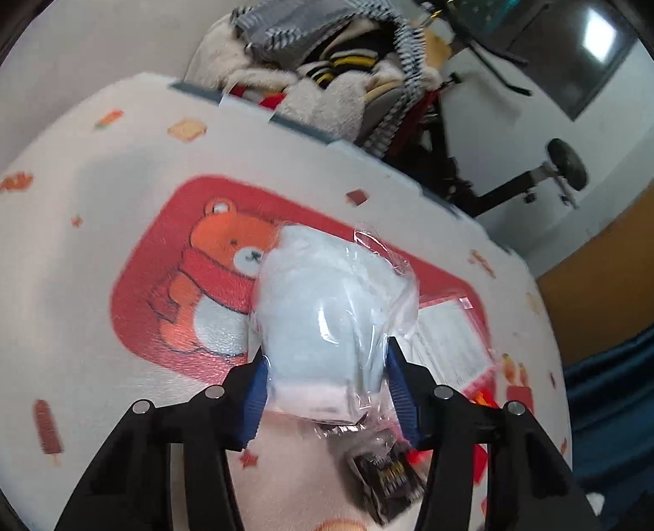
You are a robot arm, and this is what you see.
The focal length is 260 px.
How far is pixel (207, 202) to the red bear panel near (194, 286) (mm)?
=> approx. 81 millimeters
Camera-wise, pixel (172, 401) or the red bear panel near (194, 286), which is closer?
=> pixel (172, 401)
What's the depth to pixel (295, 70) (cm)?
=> approx. 52.6 centimeters
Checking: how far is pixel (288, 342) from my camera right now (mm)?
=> approx. 112 millimeters
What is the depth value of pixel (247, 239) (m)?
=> approx. 0.203 meters
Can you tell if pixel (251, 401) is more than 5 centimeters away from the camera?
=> yep
